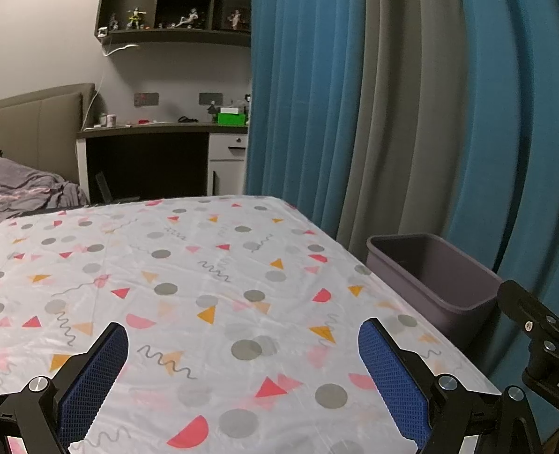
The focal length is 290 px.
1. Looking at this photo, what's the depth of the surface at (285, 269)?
448 millimeters
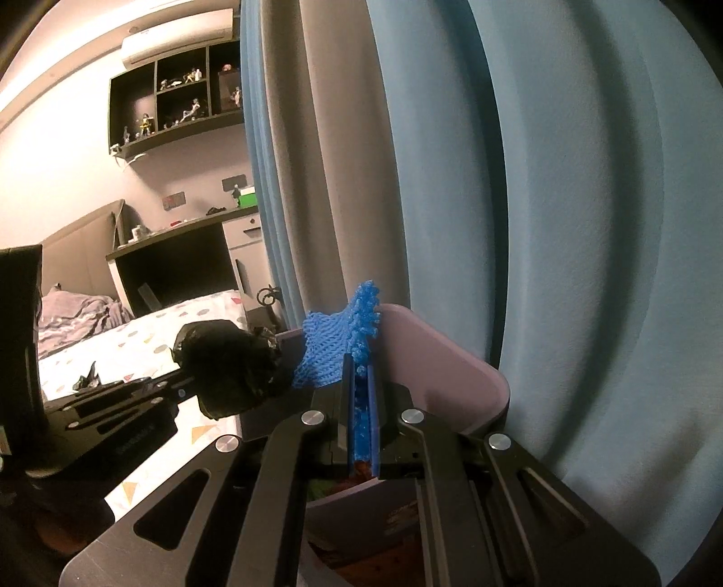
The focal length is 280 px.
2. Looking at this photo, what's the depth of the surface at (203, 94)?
1215 millimeters
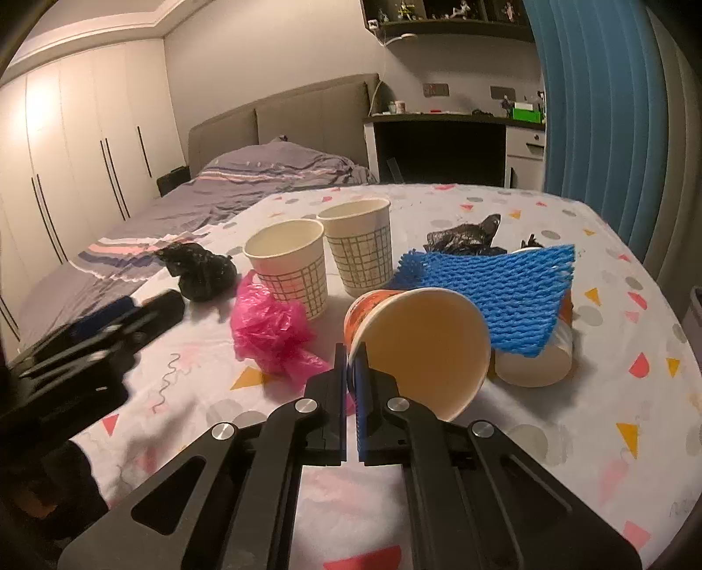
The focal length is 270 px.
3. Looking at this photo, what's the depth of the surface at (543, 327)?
115 millimeters
